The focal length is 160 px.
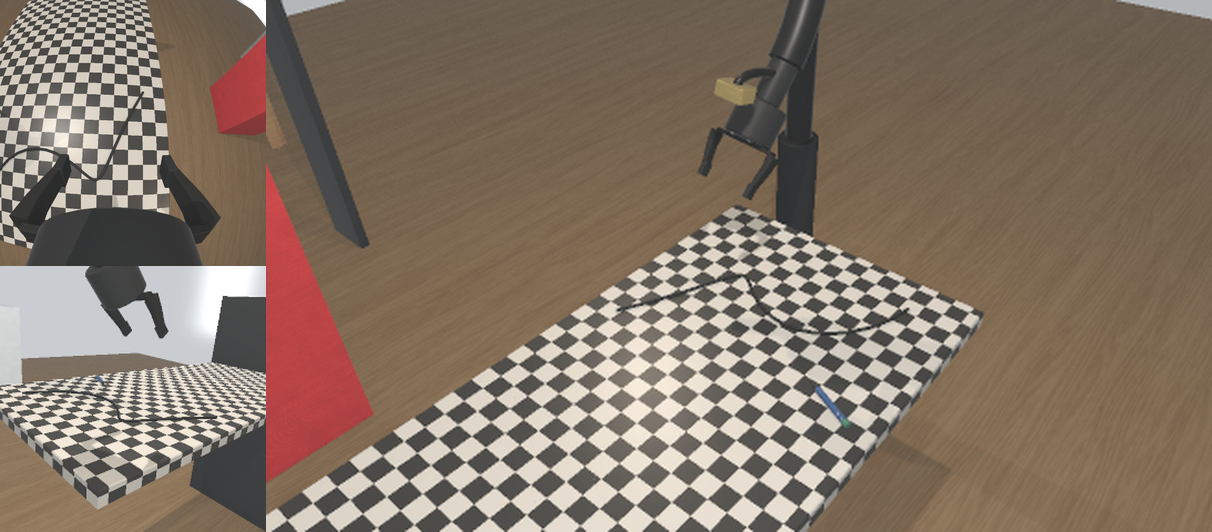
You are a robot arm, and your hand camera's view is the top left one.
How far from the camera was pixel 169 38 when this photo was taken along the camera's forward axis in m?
1.536

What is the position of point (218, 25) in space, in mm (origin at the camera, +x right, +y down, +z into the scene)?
(1432, -1703, 1921)

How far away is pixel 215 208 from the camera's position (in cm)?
112.8

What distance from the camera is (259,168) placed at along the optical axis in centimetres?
133.6

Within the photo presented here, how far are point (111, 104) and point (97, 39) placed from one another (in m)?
0.221

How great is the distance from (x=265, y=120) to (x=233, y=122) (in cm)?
28.5

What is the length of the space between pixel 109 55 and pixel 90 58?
0.053 metres

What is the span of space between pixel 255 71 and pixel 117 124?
1.128 meters

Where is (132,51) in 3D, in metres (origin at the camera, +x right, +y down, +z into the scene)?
(0.003, -0.227, 0.408)

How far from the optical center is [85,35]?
1.303 feet

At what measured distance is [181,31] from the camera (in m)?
1.624

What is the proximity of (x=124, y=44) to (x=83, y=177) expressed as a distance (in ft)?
1.215

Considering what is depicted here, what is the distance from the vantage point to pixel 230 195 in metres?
1.185

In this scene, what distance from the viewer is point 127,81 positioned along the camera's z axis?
0.377m

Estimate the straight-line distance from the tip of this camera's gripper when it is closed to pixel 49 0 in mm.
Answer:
718

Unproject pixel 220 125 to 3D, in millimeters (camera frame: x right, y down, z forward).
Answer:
(786, -66, 1290)

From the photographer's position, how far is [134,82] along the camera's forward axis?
1.245ft

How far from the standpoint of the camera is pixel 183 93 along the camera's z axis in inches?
52.94

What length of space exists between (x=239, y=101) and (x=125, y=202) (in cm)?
119.2
